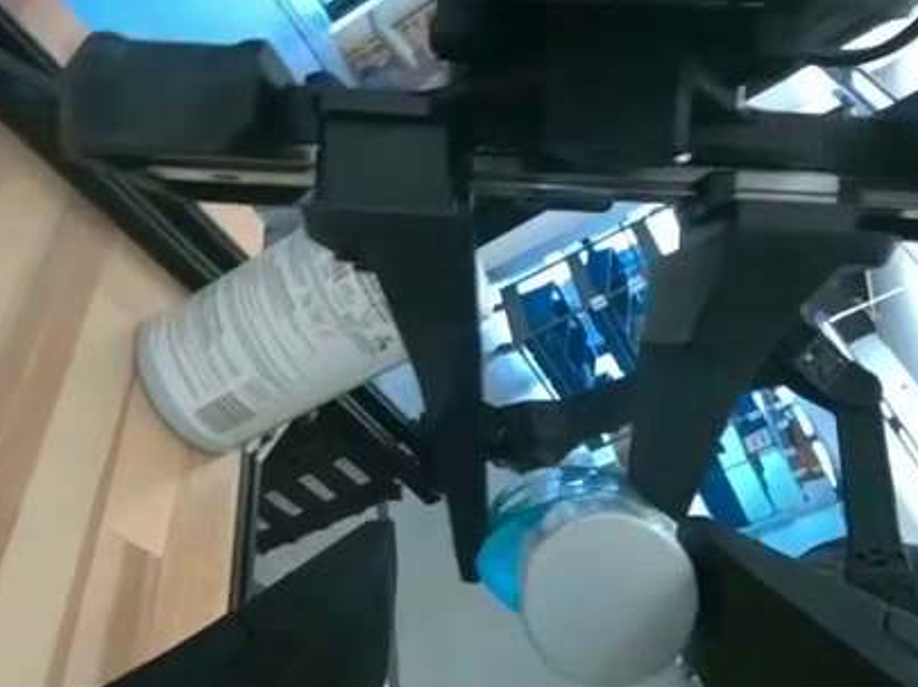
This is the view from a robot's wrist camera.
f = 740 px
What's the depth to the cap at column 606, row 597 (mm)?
95 mm
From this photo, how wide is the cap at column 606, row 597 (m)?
0.023 m
